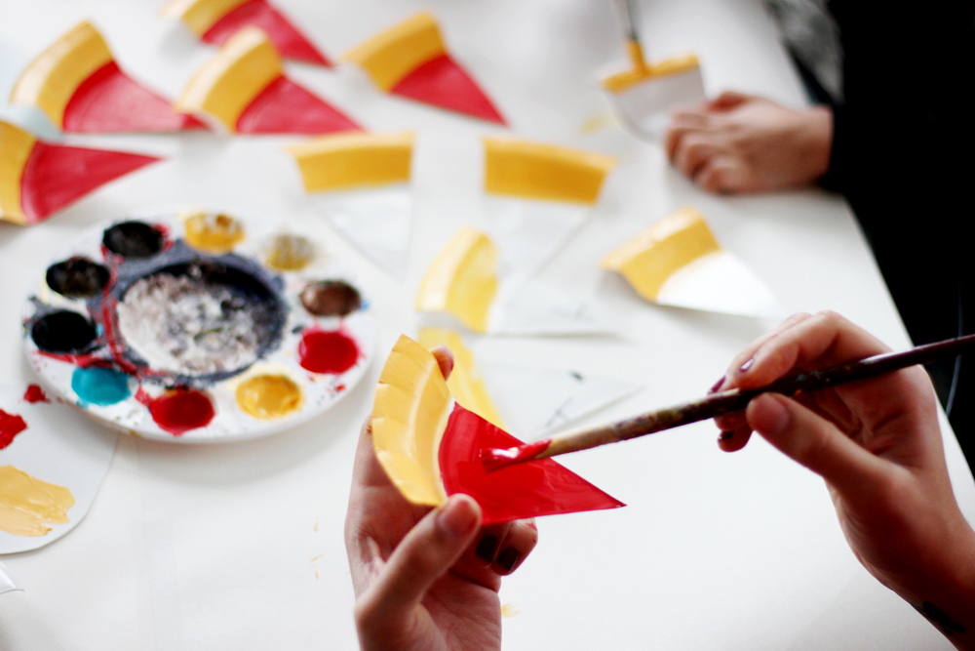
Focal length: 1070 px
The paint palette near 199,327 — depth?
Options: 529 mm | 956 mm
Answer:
529 mm
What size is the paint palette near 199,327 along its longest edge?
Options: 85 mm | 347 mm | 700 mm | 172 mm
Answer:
172 mm
